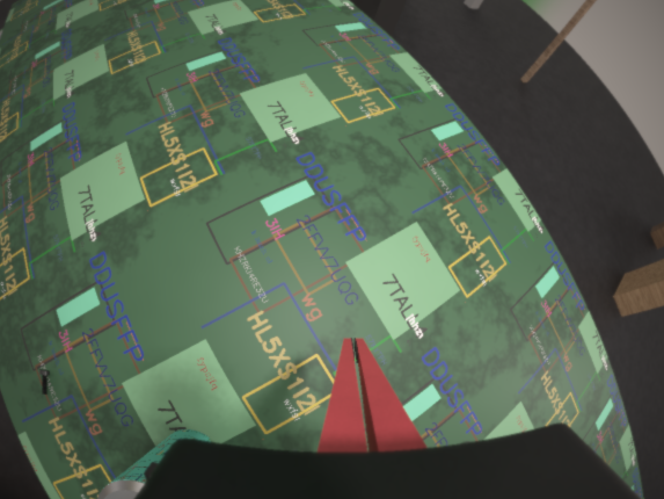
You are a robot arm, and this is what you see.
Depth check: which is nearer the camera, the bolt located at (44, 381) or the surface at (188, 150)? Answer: the bolt located at (44, 381)
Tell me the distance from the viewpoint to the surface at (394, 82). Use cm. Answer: roughly 39.9 centimetres
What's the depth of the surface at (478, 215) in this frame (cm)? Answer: roughly 35.3 centimetres
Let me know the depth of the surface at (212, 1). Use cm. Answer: roughly 40.2 centimetres
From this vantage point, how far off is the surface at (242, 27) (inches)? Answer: roughly 15.3 inches
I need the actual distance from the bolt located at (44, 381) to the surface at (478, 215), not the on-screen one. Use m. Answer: roughly 0.498 metres
